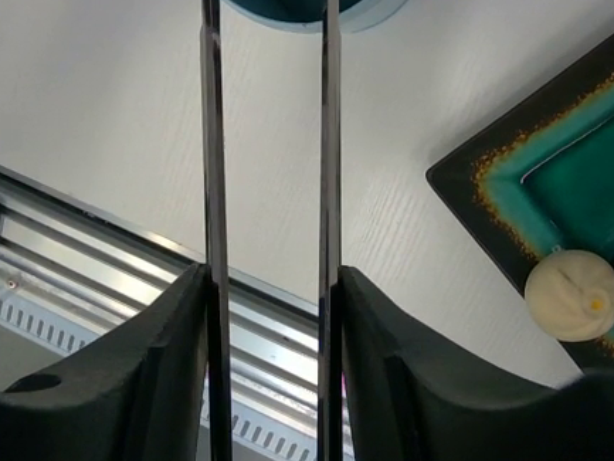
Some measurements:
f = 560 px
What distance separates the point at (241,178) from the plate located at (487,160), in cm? 17.4 cm
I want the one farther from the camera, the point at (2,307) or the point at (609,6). the point at (2,307)
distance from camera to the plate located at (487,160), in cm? 36.1 cm
